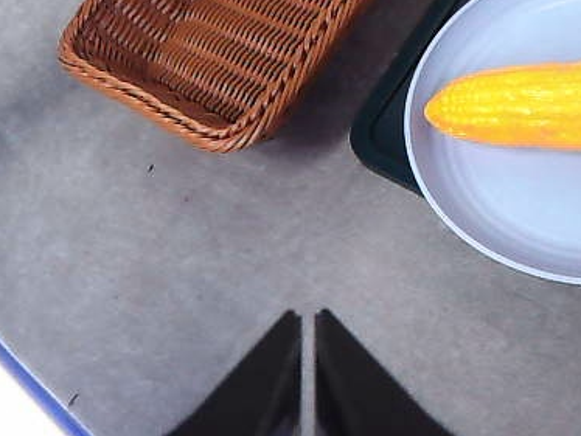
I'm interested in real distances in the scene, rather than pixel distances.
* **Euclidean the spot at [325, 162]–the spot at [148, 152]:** 13.6 cm
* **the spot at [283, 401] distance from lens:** 9.2 cm
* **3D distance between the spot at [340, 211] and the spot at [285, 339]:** 31.4 cm
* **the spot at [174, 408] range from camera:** 41.3 cm
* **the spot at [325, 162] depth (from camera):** 43.8 cm
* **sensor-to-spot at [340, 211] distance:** 42.0 cm
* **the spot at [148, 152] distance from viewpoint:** 49.6 cm
